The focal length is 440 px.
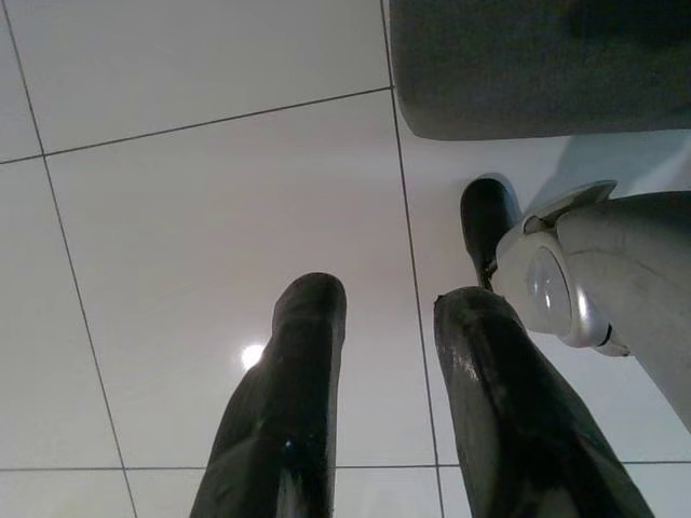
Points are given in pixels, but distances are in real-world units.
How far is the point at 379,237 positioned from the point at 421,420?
0.978 feet

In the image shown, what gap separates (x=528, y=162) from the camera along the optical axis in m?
0.579

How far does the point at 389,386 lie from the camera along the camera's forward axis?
0.675 meters

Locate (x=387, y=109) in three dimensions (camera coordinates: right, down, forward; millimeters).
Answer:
(55, -206, 590)

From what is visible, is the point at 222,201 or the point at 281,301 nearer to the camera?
the point at 281,301

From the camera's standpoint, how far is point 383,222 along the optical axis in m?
0.622

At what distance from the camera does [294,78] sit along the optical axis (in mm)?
596

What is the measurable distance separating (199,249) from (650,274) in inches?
24.84

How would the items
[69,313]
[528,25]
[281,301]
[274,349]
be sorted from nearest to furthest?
[274,349]
[281,301]
[528,25]
[69,313]

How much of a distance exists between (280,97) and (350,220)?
0.652ft

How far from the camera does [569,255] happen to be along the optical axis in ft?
0.750

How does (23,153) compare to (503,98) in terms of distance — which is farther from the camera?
(23,153)

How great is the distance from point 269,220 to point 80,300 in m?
0.375

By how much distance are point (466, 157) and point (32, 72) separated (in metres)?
0.672

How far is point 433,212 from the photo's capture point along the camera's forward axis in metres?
0.614

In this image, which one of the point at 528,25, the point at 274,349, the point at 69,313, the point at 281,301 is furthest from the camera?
the point at 69,313

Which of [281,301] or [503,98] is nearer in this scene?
[281,301]

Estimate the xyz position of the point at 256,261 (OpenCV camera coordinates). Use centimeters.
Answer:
(-14.0, 0.3, 67.2)

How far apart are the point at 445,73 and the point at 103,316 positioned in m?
0.720

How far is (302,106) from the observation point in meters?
0.603

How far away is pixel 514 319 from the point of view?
0.265ft

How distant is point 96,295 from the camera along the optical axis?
0.734 meters

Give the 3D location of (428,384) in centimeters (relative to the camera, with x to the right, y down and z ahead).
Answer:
(12.5, 19.2, 66.8)
